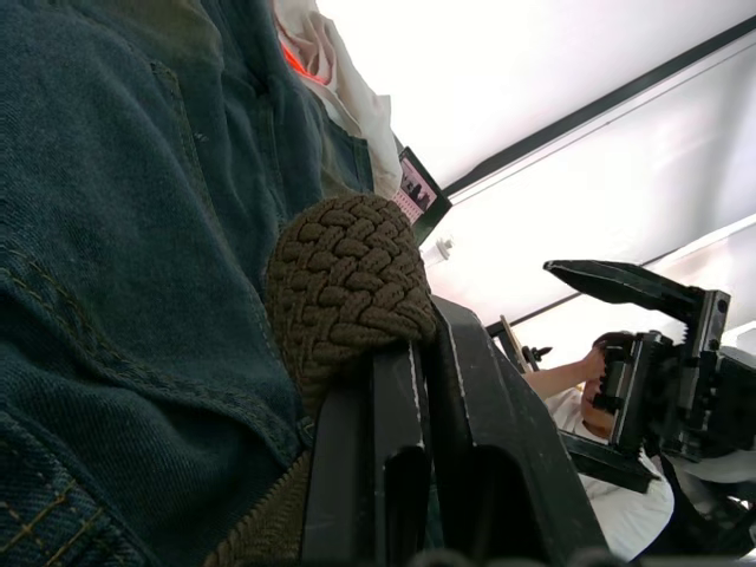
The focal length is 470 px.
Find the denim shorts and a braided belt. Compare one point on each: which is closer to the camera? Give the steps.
Denim shorts: pixel (119, 247), depth ≈ 14.5 cm
Braided belt: pixel (349, 284), depth ≈ 7.6 cm
Compare the depths: 7.6 < 14.5
Closer: braided belt
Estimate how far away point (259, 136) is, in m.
0.291
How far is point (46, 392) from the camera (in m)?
0.100
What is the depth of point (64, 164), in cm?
13.8
